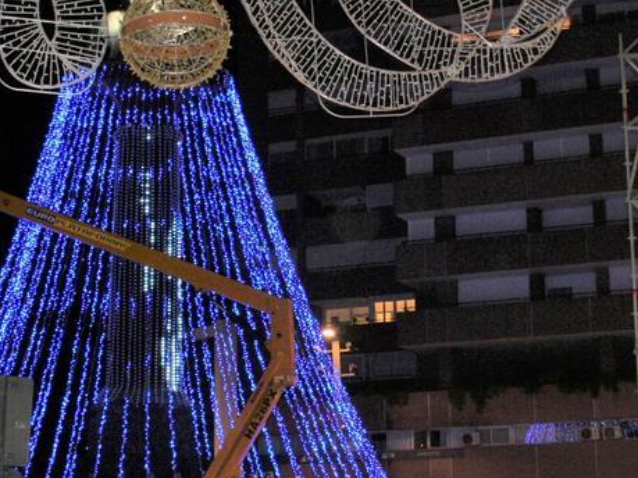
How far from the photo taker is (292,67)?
1526 centimetres

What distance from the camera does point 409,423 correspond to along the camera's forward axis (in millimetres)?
58409

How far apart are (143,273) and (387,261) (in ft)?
107

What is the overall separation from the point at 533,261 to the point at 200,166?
29.7 metres

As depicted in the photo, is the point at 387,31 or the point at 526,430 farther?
the point at 526,430

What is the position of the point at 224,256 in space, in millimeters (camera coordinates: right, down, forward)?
(-2235, 409, 34185)

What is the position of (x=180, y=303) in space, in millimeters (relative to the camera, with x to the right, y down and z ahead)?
(-3724, 1729, 38716)

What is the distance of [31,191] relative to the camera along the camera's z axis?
28.1m

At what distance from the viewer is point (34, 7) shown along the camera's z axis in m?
15.3

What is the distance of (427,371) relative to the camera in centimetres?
6334

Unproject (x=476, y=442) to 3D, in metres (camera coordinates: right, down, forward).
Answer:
(6.25, 8.12, 58.21)

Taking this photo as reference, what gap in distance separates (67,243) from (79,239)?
30.5ft

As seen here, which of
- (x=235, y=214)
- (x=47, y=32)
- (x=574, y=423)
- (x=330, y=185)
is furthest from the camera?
(x=330, y=185)

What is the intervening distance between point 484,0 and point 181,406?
109 ft

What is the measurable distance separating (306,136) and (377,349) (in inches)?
471

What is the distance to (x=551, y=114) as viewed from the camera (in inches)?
2422

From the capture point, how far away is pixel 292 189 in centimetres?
7189

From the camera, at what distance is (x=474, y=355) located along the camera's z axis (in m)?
61.5

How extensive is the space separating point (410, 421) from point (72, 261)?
90.1 feet

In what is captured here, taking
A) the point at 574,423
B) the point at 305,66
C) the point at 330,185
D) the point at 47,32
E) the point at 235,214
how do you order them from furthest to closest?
the point at 330,185 → the point at 574,423 → the point at 235,214 → the point at 47,32 → the point at 305,66

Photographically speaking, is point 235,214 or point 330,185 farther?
point 330,185

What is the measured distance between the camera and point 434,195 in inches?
2478

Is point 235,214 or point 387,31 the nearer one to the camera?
point 387,31
